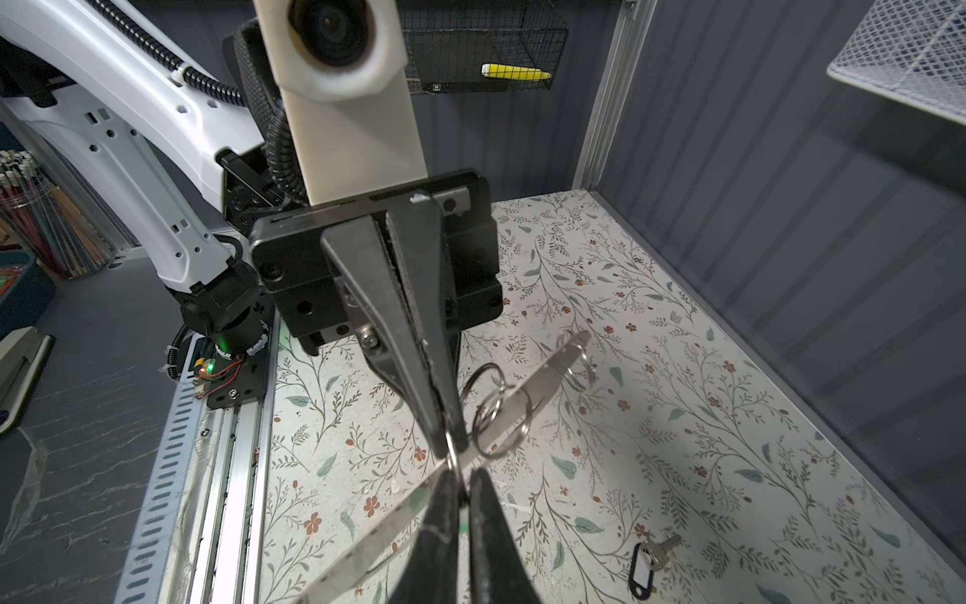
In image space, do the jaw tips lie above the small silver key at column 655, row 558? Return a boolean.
True

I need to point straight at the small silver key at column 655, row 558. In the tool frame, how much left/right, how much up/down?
Right 20.6 cm and down 31.1 cm

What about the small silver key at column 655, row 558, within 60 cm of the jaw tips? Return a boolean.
True

